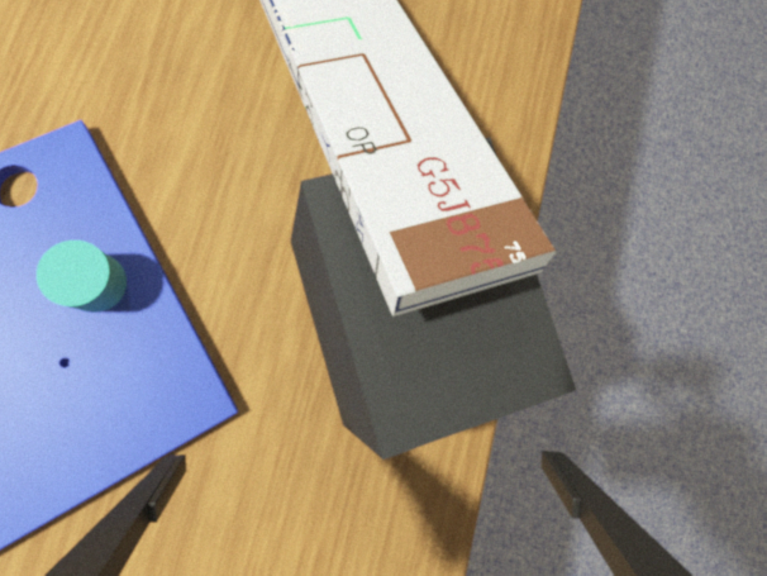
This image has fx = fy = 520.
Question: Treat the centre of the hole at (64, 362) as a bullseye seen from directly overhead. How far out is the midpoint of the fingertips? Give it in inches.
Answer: 4.0 inches.

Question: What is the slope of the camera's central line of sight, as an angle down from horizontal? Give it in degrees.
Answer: 75°.

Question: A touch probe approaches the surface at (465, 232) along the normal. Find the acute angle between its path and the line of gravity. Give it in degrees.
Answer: 22°.

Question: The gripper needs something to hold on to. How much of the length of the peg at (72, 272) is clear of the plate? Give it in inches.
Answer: 0.9 inches.

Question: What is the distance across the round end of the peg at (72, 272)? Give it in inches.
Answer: 0.9 inches.

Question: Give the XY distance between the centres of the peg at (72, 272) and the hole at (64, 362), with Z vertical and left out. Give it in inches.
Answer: 1.3 inches.

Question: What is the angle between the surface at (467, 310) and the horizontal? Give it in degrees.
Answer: 0°.

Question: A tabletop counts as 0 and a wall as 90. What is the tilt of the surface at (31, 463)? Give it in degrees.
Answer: 0°.

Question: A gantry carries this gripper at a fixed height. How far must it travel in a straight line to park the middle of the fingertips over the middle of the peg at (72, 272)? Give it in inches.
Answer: 4.1 inches.

